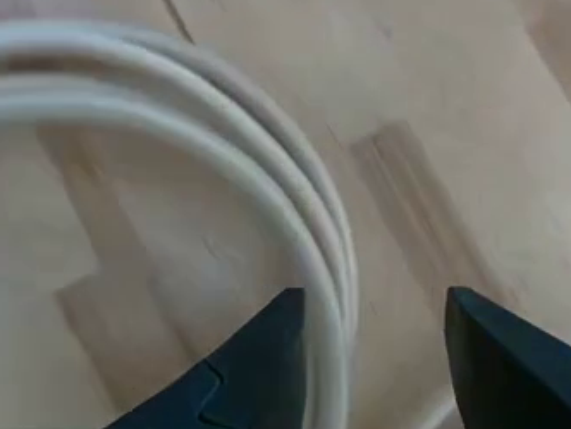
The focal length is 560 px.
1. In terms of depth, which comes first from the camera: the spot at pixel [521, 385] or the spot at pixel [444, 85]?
The spot at pixel [521, 385].
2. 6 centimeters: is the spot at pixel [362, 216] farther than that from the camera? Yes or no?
Yes.
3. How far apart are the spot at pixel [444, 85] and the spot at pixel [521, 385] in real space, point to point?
10.1 centimeters.
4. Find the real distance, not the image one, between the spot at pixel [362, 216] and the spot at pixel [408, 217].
1.2 centimeters.
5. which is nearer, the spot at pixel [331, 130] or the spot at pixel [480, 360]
The spot at pixel [480, 360].
